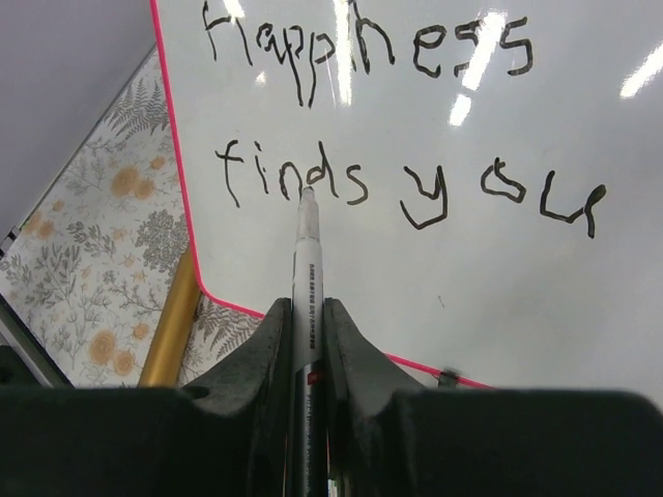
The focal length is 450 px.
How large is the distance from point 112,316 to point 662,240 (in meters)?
0.518

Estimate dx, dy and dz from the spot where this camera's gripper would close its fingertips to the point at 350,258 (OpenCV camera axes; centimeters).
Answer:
(2.2, -1.2, 19.7)

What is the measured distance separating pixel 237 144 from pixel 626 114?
0.250m

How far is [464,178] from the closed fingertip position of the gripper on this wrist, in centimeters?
17.0

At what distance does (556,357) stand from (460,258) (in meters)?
0.093

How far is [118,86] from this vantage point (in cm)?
67.5

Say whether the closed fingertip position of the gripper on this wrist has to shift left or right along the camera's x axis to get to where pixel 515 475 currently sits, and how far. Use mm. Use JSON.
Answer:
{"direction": "right", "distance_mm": 20}

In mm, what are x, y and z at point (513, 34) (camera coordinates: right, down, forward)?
(93, -110, 235)

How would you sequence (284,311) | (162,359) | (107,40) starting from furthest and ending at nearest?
(107,40) → (162,359) → (284,311)

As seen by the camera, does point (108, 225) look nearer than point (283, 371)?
No

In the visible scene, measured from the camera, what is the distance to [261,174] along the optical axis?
0.348 metres

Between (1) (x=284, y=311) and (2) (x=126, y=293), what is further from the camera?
(2) (x=126, y=293)

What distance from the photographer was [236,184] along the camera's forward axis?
14.35 inches

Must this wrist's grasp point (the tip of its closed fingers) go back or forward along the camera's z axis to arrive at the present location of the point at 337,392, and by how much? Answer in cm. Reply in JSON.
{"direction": "back", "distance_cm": 7.2}

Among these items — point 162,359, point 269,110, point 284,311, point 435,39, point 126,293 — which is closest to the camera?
point 284,311

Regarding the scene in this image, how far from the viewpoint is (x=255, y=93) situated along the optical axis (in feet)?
1.046

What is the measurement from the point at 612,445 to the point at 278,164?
1.053 ft

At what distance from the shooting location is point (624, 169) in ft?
0.788

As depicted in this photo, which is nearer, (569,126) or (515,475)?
(515,475)

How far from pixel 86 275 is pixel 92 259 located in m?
0.022

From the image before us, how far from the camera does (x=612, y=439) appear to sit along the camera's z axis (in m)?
0.032

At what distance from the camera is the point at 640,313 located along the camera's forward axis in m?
0.268

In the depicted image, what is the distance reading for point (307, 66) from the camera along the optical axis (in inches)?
11.52

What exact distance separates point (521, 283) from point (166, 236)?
1.307ft

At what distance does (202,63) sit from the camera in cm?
32.8

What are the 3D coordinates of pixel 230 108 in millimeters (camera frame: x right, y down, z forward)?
(-76, -105, 334)

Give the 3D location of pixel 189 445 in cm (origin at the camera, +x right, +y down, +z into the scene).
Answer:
(-1.3, 1.7, 3.9)
